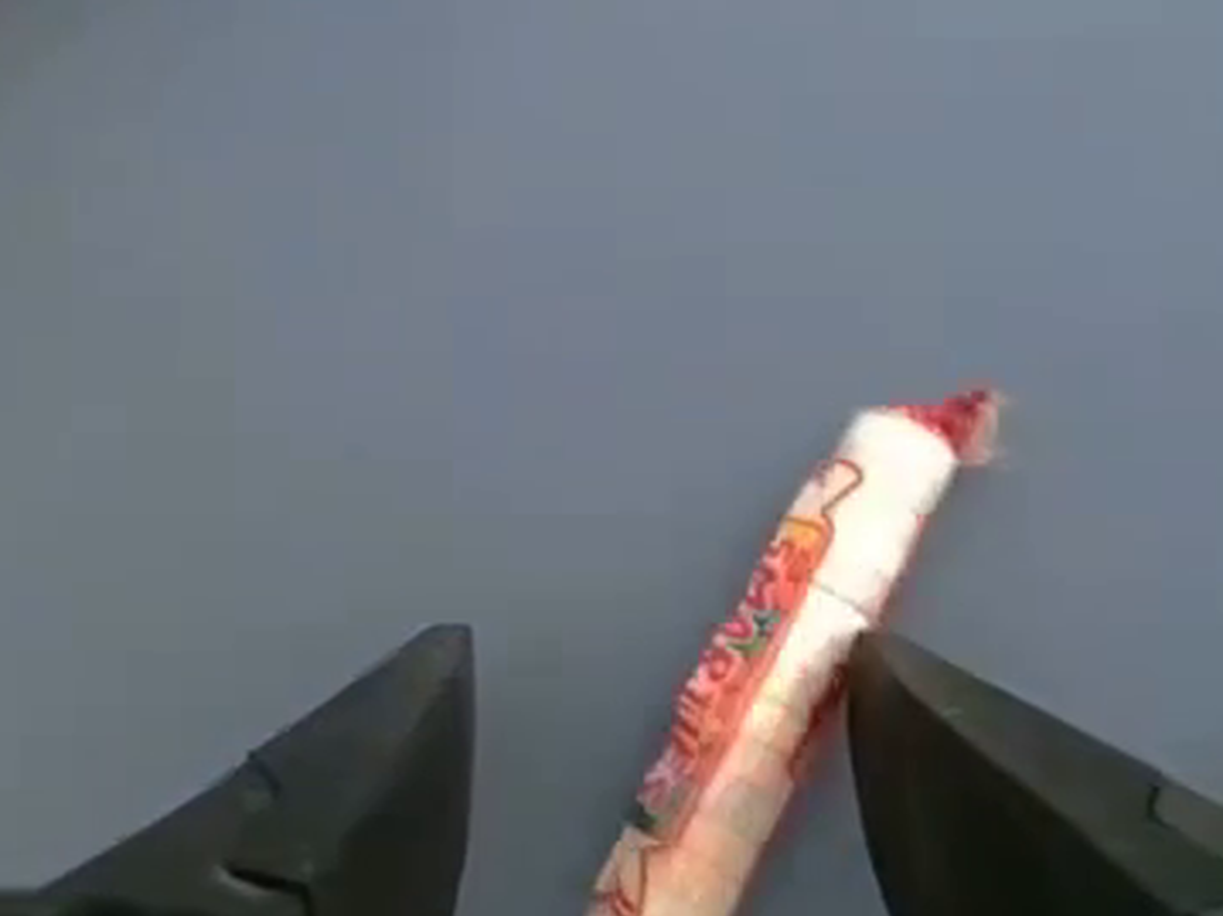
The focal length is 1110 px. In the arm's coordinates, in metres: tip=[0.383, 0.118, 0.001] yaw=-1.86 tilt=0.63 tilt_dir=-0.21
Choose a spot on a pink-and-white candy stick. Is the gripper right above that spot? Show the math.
Pink-and-white candy stick: pixel (761, 692)
Going straight down, the gripper lands at: (674, 670)
Gap right in the picture ≈ 0.009 m
Gap up in the picture ≈ -0.003 m
Picture right, in the arm's axes = (cos(yaw), sin(yaw)) = (cos(-1.86), sin(-1.86)) = (-0.285, -0.958)
Picture up, in the arm's axes = (-sin(yaw), cos(yaw)) = (0.958, -0.285)
Move = gap right × picture right + gap up × picture up = 0.009 × (-0.285, -0.958) + (-0.003) × (0.958, -0.285) = (-0.005, -0.008) m
Target = tip + move = (0.383, 0.118) + (-0.005, -0.008) = (0.378, 0.110) m
Distance to move = √((-0.005)² + (-0.008)²) = 0.009 m
Lined up (within 0.02 m)? 0.009 < 0.02, so yes
